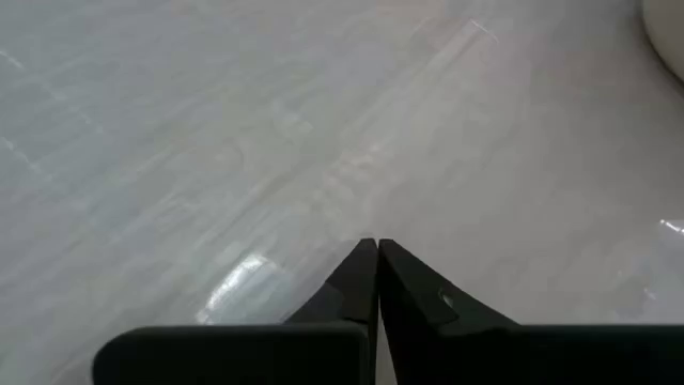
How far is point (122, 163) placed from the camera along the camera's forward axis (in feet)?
0.359

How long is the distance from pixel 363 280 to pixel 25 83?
0.422 ft

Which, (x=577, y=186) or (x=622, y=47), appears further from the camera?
(x=622, y=47)

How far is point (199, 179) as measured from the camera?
0.370 ft

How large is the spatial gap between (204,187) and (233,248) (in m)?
0.023

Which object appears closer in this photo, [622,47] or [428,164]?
[428,164]

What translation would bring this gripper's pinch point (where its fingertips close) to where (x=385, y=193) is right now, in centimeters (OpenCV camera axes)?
(0.5, -2.0, 1.8)

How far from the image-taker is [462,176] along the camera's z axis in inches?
5.45

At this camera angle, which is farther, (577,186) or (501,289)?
(577,186)

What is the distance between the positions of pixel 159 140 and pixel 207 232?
3.7 centimetres

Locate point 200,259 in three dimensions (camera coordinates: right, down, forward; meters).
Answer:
(-0.043, 0.019, 0.102)

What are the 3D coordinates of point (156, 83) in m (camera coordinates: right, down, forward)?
(-0.068, -0.040, 0.125)

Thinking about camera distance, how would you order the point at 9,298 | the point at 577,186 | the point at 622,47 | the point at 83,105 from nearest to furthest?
the point at 9,298, the point at 83,105, the point at 577,186, the point at 622,47

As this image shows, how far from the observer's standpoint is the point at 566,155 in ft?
0.518

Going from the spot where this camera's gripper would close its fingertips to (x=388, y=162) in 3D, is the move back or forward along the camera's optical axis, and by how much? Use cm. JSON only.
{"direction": "forward", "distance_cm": 2.3}

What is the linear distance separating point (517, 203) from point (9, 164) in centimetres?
17.4

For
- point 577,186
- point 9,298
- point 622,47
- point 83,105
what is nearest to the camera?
point 9,298

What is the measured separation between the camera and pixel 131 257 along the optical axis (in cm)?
9.8

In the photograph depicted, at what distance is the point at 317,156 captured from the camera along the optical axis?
4.96 inches

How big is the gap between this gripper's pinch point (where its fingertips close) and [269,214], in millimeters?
37

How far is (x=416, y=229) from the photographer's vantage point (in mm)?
124

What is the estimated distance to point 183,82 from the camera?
12.7 centimetres

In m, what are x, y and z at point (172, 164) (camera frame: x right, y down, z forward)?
(-0.057, -0.010, 0.113)

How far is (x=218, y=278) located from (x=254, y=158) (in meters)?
0.042

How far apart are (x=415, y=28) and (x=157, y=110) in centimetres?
12.3

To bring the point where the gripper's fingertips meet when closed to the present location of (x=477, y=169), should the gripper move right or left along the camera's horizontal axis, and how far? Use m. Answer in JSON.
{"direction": "right", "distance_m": 0.044}

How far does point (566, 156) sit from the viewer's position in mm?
158
